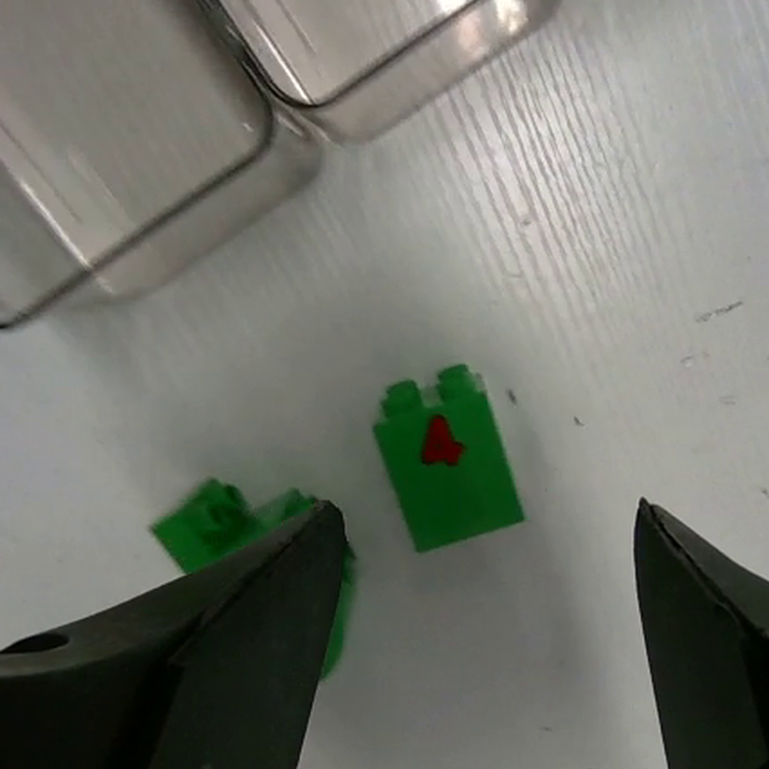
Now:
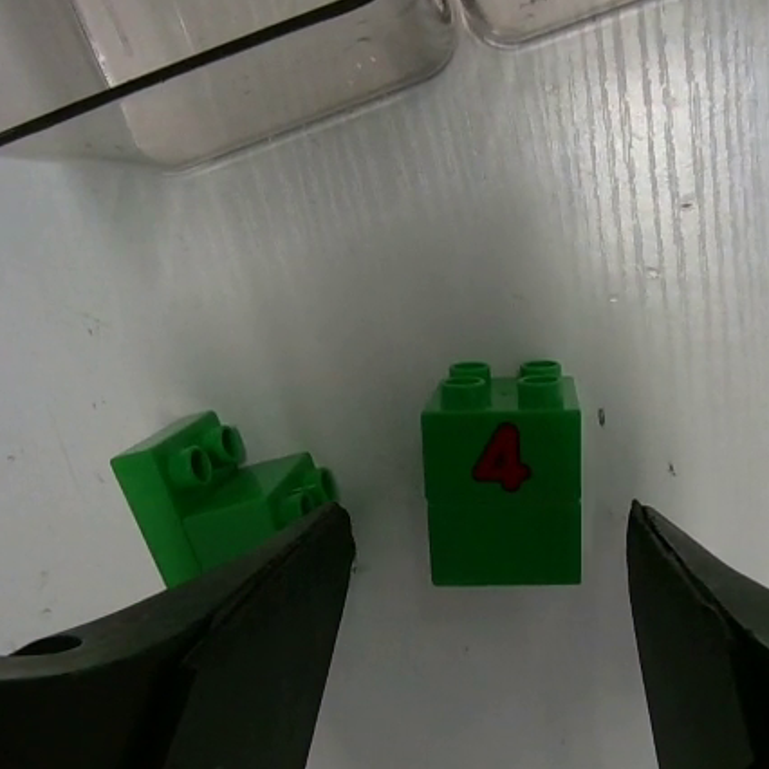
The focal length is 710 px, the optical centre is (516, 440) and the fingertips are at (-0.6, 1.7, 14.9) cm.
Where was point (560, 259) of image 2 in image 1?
[445, 287]
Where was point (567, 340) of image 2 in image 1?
[468, 345]
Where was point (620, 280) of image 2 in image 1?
[494, 290]
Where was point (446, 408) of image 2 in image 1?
[389, 418]
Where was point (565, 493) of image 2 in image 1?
[494, 454]
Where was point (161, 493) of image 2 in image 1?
[195, 542]
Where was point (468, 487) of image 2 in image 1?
[421, 470]
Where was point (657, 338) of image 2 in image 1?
[535, 325]
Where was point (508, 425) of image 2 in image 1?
[437, 416]
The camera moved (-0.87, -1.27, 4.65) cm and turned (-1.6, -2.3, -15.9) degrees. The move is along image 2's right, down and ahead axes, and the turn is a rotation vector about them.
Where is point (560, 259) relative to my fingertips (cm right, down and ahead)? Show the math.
In image 1: (445, 287)
Lens distortion: small
Without the rotation = (445, 287) rotated by (1.6, 2.3, 15.9) degrees = (520, 257)
Disparity in x = 520 - 560 = -40 px
Pixels from centre = 520 - 516 = 4 px
Depth = (focal length * move right - pixels from centre * move ahead) / disparity = (710 * (-0.87) - 4 * 4.65) / (-40) = (-617.7 - 18.6) / (-40) = -636.3 / (-40) = 15.9 cm
Right of the camera = (x - centre x) * depth / focal length = (560 - 516) * 15.9 / 710 = 1.0 cm
Down from the camera = (y - centre y) * depth / focal length = (259 - 440) * 15.9 / 710 = -4.1 cm
Offset = (right, down, depth) - fingertips = (1.0, -4.1, 15.9) - (-0.6, 1.7, 14.9) = (1.6, -5.8, 1.0) cm
Is that point where the fingertips would close? no
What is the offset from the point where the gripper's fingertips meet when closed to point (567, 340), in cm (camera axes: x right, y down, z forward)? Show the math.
In image 1: (468, 345)
Lens distortion: small
Without the rotation = (468, 345) rotated by (1.6, 2.3, 15.9) degrees = (527, 319)
Disparity in x = 527 - 567 = -40 px
Pixels from centre = 527 - 516 = 11 px
Depth = (focal length * move right - pixels from centre * move ahead) / disparity = (710 * (-0.87) - 11 * 4.65) / (-40) = (-617.7 - 51.15) / (-40) = -668.85 / (-40) = 16.7 cm
Right of the camera = (x - centre x) * depth / focal length = (567 - 516) * 16.7 / 710 = 1.2 cm
Down from the camera = (y - centre y) * depth / focal length = (340 - 440) * 16.7 / 710 = -2.4 cm
Offset = (right, down, depth) - fingertips = (1.2, -2.4, 16.7) - (-0.6, 1.7, 14.9) = (1.8, -4.1, 1.8) cm
Is that point where the fingertips would close? no
